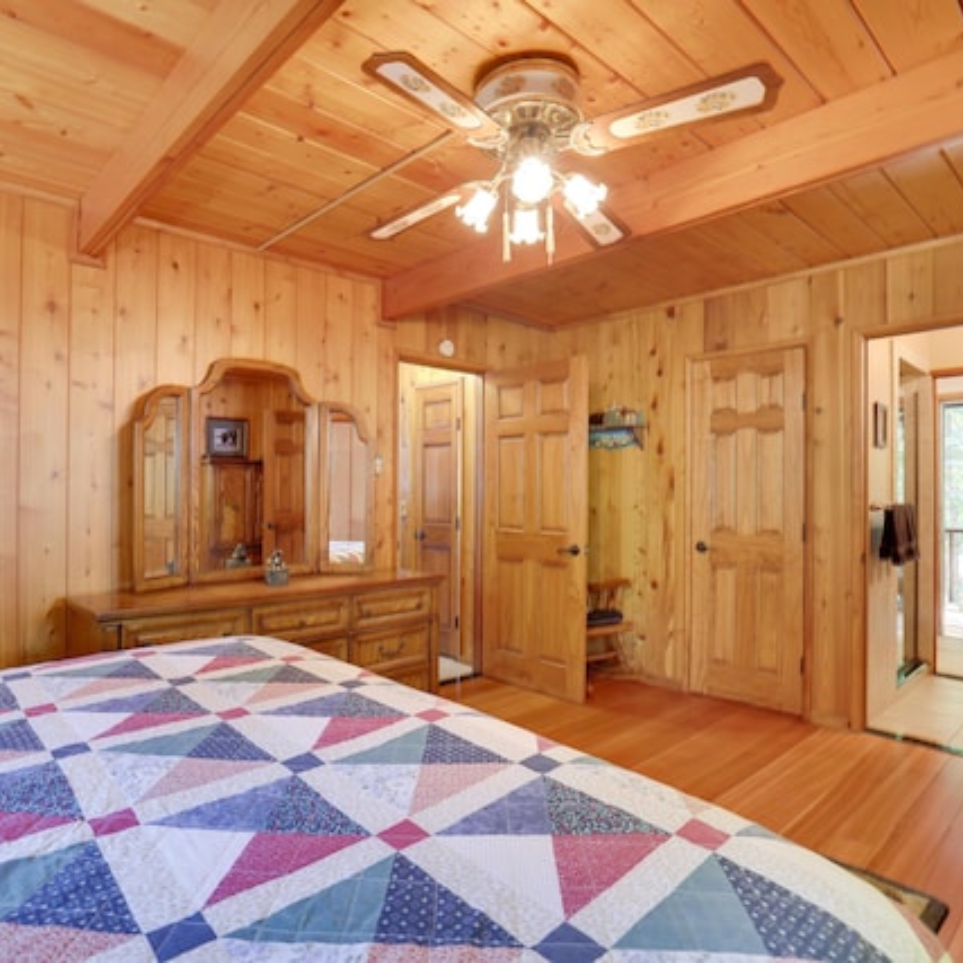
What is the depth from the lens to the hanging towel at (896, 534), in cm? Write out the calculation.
Edges: (898, 504), (898, 566)
Physical span across the view ≈ 34.8 cm
Apparent span = 566 - 504 = 62 px
Focal length ≈ 640 px
Distance from the camera = focal length × physical span / apparent span = 640 × 34.8 / 62 = 359.2 cm
